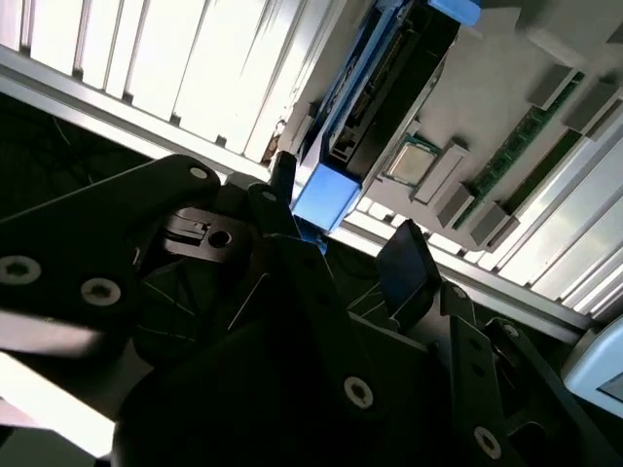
### Pick the nearer of the point at (378, 179) and the point at (60, 156). Reply in plain English.
Of the point at (378, 179) and the point at (60, 156), the camera is closer to the point at (378, 179).

### For this image, determine the depth of the point at (594, 363). Reply in plain English.
The camera sees the point at (594, 363) at a depth of 0.38 m.

### Estimate how far from the lens the point at (389, 281) is. Reply in plain English.
Along the camera's viewing axis, the point at (389, 281) is 0.14 m out.

### Distance of the point at (272, 145) from the lens? Reply in plain English.
The point at (272, 145) sits 0.32 m from the camera.

### From the camera's point of view, is the point at (169, 375) more than 0.047 m away? Return a boolean.
True

### How far is the point at (82, 267) from where the picture was taken? Reply in plain English.
The z-distance from the camera to the point at (82, 267) is 0.07 m.

